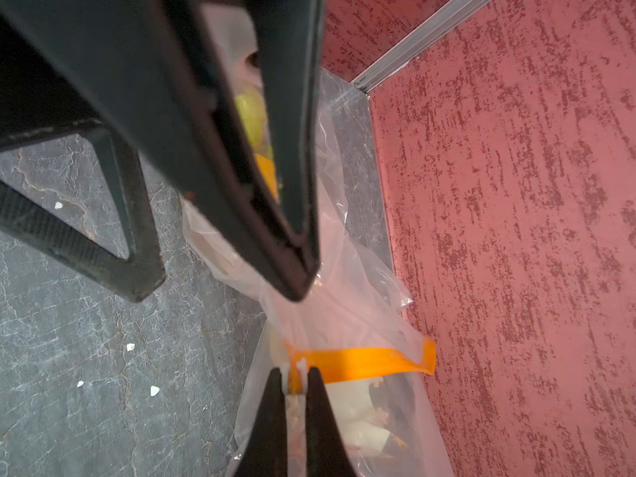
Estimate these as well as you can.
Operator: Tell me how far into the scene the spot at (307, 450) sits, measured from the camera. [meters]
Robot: Maybe 0.065 meters.
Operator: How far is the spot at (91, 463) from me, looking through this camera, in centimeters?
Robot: Approximately 21.9 centimeters.
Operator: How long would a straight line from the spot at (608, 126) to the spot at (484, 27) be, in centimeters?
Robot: About 27.0 centimeters.
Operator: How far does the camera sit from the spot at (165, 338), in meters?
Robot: Estimated at 0.274 meters.
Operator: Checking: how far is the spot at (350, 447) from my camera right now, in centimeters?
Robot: It's 24.0 centimeters away.
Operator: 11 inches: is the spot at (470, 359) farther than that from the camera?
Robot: yes
